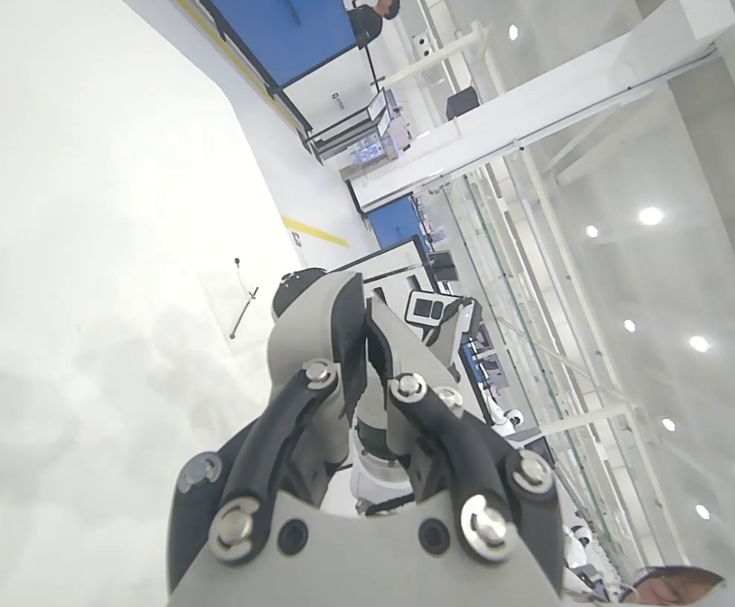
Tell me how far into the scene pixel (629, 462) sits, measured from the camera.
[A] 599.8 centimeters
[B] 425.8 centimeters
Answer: B
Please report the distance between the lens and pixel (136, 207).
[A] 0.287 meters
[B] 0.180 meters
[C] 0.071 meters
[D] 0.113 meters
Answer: A
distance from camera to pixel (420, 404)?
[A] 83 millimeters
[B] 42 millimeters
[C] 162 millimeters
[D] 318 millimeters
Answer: A
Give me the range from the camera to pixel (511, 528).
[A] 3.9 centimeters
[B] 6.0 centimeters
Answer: B
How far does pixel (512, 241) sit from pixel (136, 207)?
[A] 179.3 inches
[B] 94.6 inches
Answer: A
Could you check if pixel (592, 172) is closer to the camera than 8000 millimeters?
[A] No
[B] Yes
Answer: B
